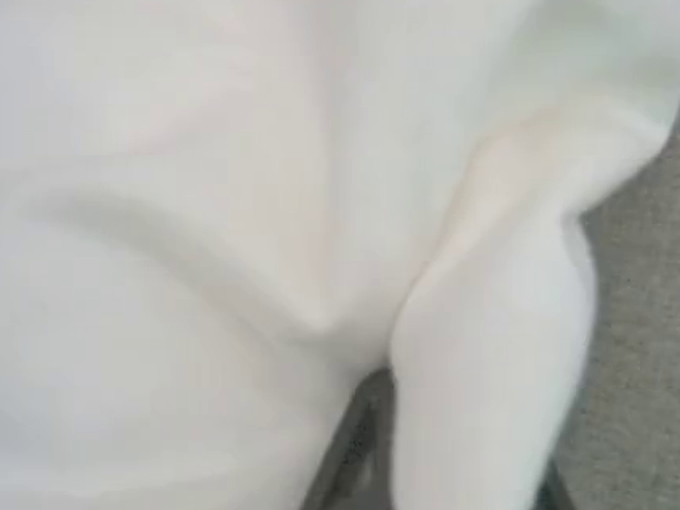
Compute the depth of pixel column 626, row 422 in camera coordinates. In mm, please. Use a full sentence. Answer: In camera coordinates, pixel column 626, row 422 has a depth of 115 millimetres.
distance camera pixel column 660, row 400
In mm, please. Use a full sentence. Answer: The estimated depth of pixel column 660, row 400 from the camera is 115 millimetres.
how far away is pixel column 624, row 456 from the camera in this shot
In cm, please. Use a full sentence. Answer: Pixel column 624, row 456 is at a depth of 11.4 centimetres.
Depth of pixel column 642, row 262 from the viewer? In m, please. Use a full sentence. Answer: Pixel column 642, row 262 lies at roughly 0.122 metres from the camera.
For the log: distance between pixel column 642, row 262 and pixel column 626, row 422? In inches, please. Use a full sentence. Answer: Measured point to point, pixel column 642, row 262 and pixel column 626, row 422 are 1.0 inches apart.
